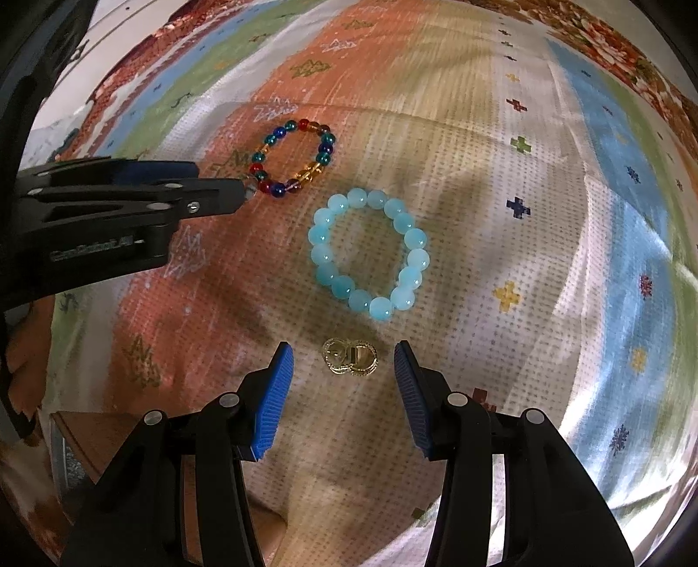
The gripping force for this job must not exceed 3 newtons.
(1) From where the camera stands, is the striped cloth at (479, 195) or point (406, 114) closer? Reply in plain English.
Solution: Checking the striped cloth at (479, 195) against point (406, 114), the one with less depth is the striped cloth at (479, 195).
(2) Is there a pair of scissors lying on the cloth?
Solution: No, there is not.
(3) I'm wondering how far point (554, 407) is from the striped cloth at (479, 195). Give it in m. Reply in plain English.
Solution: Measured in 3D, the distance from the striped cloth at (479, 195) to point (554, 407) is 0.126 m.
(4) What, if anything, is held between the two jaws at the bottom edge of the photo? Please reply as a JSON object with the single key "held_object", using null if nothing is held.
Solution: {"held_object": null}
(5) Is point (283, 270) or point (525, 417) the nearer one? Reply in plain English.
Solution: Between point (283, 270) and point (525, 417), the one more in the foreground is point (525, 417).
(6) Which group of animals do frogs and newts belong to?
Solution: Amphibians
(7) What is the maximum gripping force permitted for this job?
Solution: 3 newtons
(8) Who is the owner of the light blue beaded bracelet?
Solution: The photo does not show who owns the bracelet.
